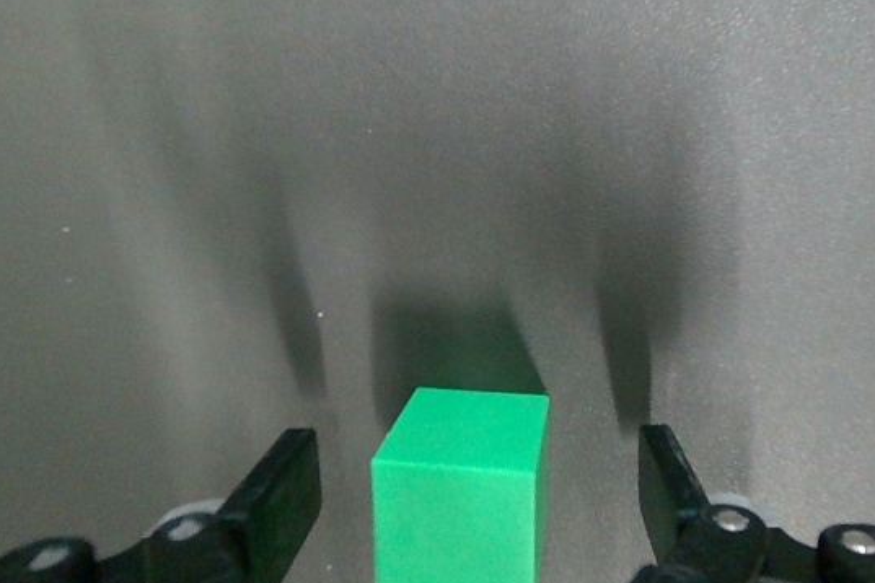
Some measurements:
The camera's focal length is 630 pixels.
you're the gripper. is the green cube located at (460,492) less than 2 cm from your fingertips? No
